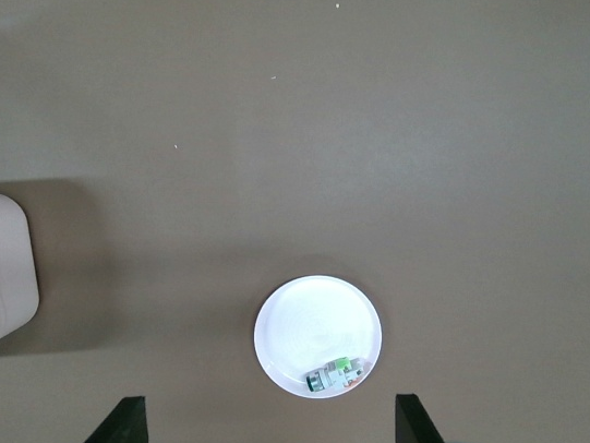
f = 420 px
estimated width of the white plate located at column 316, row 321 - 184 millimeters
